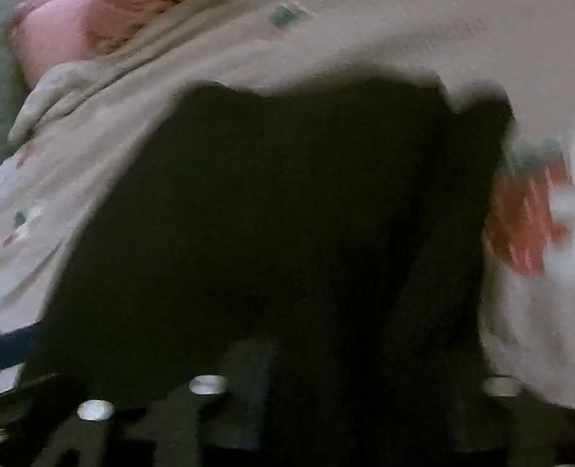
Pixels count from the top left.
### Let me check the distance from the spot at pixel x=459, y=388 to the spot at pixel x=528, y=421. Answer in cm.
About 1.9 cm

### camera-to-spot at pixel x=343, y=46 minus camera-to-spot at pixel x=440, y=35? Answer in cm.
About 4.0 cm

### Who's closer to the camera, the spot at pixel x=459, y=388 or the spot at pixel x=524, y=172?
The spot at pixel x=459, y=388

### distance camera the spot at pixel x=550, y=267
Answer in cm.
About 11.9 cm

